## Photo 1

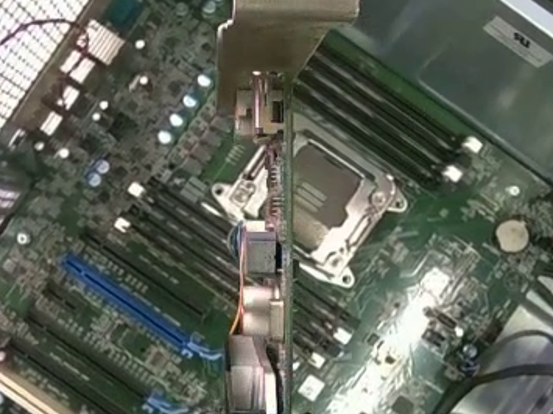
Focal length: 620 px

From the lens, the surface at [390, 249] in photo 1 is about 0.38 meters away.
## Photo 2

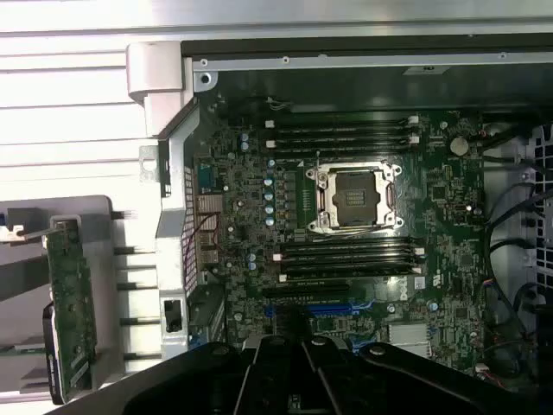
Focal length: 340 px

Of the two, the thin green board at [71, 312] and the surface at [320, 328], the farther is the surface at [320, 328].
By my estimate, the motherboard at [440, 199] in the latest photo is 0.36 meters from the camera.
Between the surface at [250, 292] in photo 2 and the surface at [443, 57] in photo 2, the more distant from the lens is the surface at [250, 292] in photo 2.
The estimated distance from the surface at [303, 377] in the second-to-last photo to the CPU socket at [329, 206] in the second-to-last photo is 0.11 meters.
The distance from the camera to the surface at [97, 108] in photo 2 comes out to 0.37 meters.
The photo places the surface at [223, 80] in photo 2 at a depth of 0.22 meters.
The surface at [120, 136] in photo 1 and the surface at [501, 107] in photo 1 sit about 0.22 meters from each other.
